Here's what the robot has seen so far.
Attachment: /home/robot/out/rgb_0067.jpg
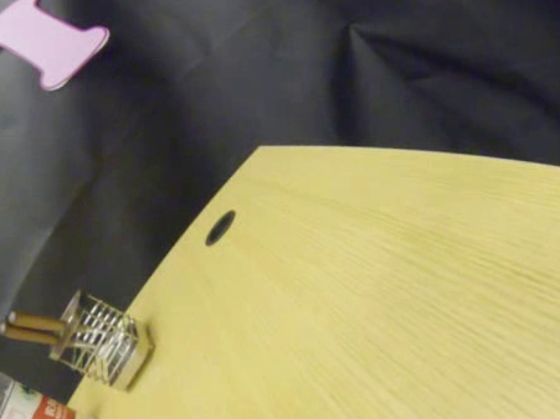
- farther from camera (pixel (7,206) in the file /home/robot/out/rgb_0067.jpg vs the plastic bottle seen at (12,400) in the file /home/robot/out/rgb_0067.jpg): pixel (7,206) in the file /home/robot/out/rgb_0067.jpg
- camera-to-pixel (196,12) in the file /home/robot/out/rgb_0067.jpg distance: 711 mm
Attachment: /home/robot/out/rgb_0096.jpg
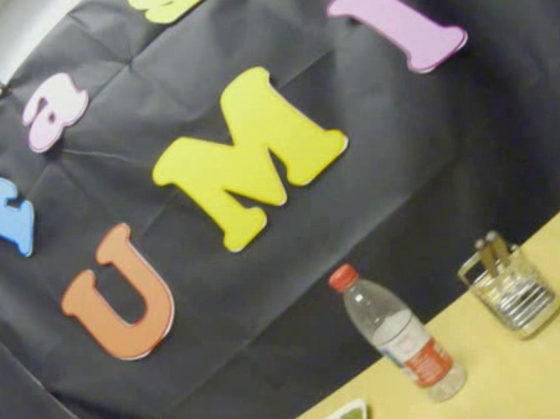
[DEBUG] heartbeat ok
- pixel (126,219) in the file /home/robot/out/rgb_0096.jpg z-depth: 913 mm
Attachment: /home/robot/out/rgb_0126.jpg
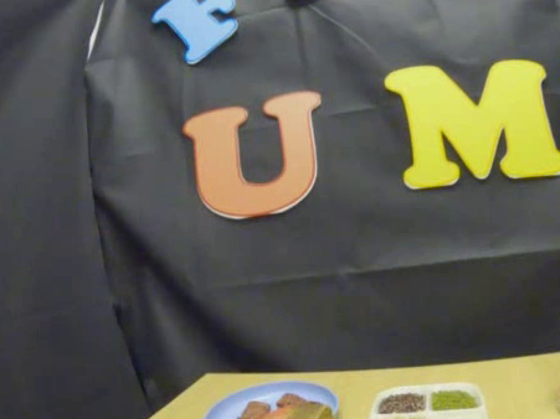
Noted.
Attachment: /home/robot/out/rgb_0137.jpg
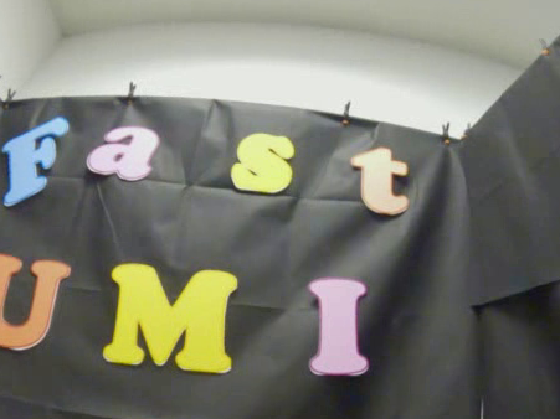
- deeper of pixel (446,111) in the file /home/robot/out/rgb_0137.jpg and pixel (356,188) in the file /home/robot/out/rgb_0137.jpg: pixel (446,111) in the file /home/robot/out/rgb_0137.jpg
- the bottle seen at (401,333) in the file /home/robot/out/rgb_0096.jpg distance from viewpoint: 420 mm
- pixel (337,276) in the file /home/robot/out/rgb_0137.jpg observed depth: 1126 mm
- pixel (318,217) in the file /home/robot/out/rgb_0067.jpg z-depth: 345 mm
